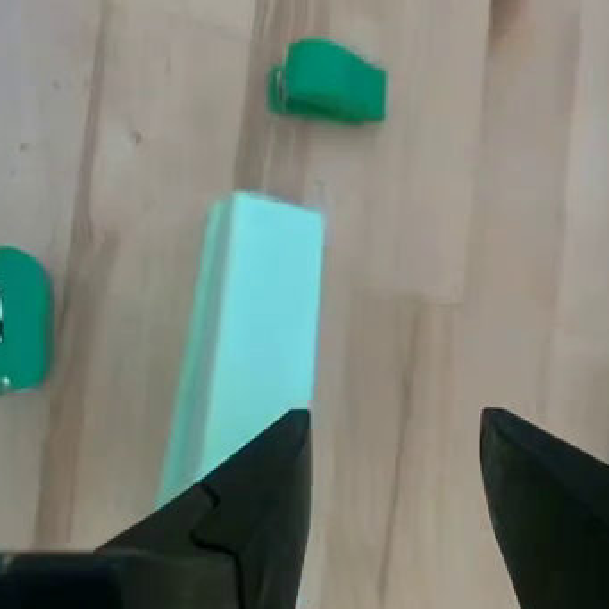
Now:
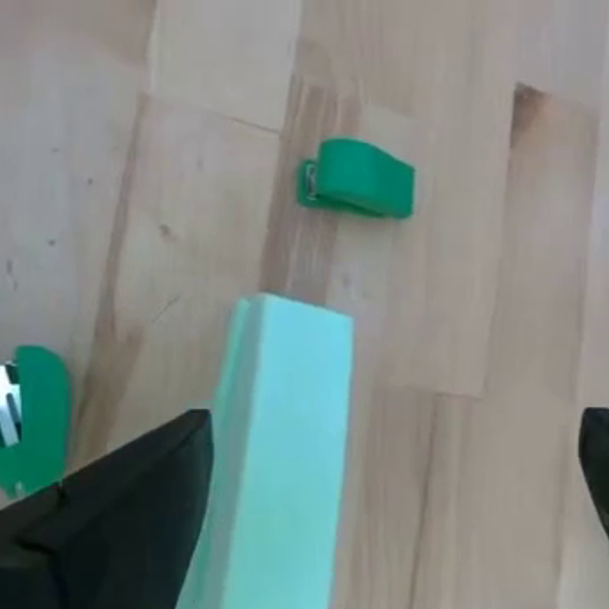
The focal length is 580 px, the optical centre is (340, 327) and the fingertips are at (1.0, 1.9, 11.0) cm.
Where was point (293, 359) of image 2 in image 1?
[263, 252]
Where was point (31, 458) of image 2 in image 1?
[13, 355]
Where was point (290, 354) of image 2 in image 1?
[260, 247]
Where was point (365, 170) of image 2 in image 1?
[336, 73]
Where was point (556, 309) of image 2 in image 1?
[536, 219]
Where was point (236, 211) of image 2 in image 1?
[207, 116]
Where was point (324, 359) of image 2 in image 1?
[293, 252]
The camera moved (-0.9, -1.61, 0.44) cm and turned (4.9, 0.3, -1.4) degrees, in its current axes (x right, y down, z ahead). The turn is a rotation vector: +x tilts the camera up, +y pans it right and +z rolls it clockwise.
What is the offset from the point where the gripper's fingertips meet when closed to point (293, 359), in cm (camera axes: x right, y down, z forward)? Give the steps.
In image 1: (263, 252)
Lens distortion: small
With the camera's turn undone = (263, 252) rotated by (-4.9, -0.3, 1.4) degrees = (262, 300)
Shift in y = 300 - 359 = -59 px
Pixels from centre = 300 - 327 = -27 px
Depth = (focal length * move down - pixels from centre * move ahead) / shift = (580 * (-1.61) - (-27) * 0.44) / (-59) = (-933.8 - (-11.88)) / (-59) = -921.92 / (-59) = 15.6 cm
Right of the camera = (x - centre x) * depth / focal length = (293 - 340) * 15.6 / 580 = -1.3 cm
Down from the camera = (y - centre y) * depth / focal length = (359 - 327) * 15.6 / 580 = 0.9 cm
From the fingertips = (right, down, depth) - fingertips = (-1.3, 0.9, 15.6) - (1.0, 1.9, 11.0) = (-2.3, -1.0, 4.6) cm
Between the fingers? no
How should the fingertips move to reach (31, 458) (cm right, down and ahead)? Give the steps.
In image 1: (13, 355)
Lens distortion: small
With the camera's turn undone = (13, 355) rotated by (-4.9, -0.3, 1.4) degrees = (5, 397)
Shift in y = 397 - 458 = -61 px
Pixels from centre = 397 - 327 = 70 px
Depth = (focal length * move down - pixels from centre * move ahead) / shift = (580 * (-1.61) - 70 * 0.44) / (-61) = (-933.8 - 30.8) / (-61) = -964.6 / (-61) = 15.8 cm
Right of the camera = (x - centre x) * depth / focal length = (31 - 340) * 15.8 / 580 = -8.4 cm
Down from the camera = (y - centre y) * depth / focal length = (458 - 327) * 15.8 / 580 = 3.6 cm
From the fingertips = (right, down, depth) - fingertips = (-8.4, 3.6, 15.8) - (1.0, 1.9, 11.0) = (-9.4, 1.7, 4.8) cm
Between the fingers? no
